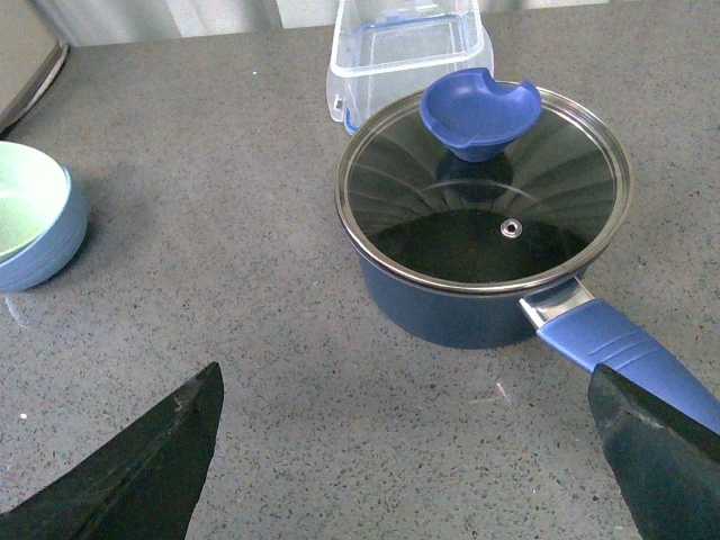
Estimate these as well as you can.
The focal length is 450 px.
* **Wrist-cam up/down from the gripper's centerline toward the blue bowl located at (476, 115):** up
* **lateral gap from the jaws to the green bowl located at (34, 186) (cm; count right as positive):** -30.9
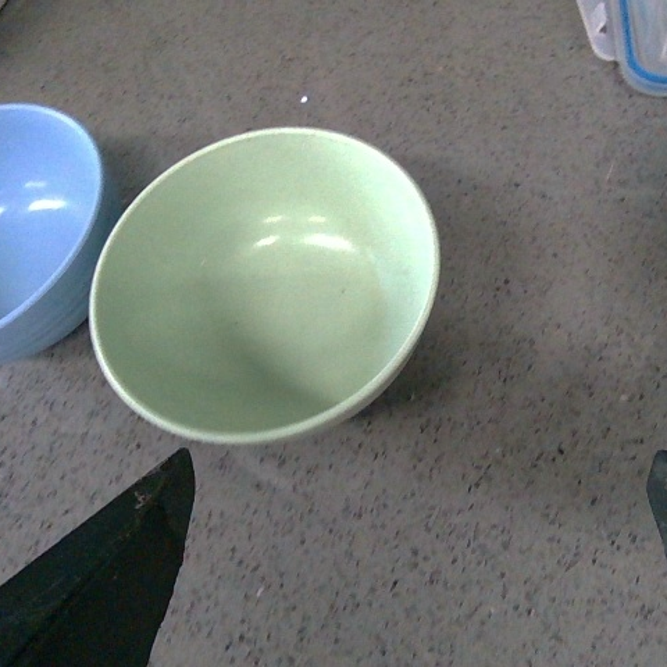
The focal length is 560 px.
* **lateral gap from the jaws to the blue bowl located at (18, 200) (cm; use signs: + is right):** -19.4
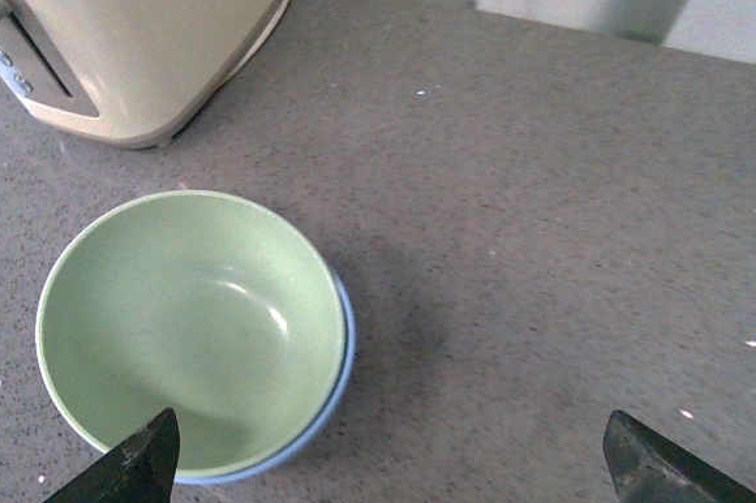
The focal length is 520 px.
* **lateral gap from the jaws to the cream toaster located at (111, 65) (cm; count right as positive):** -15.4
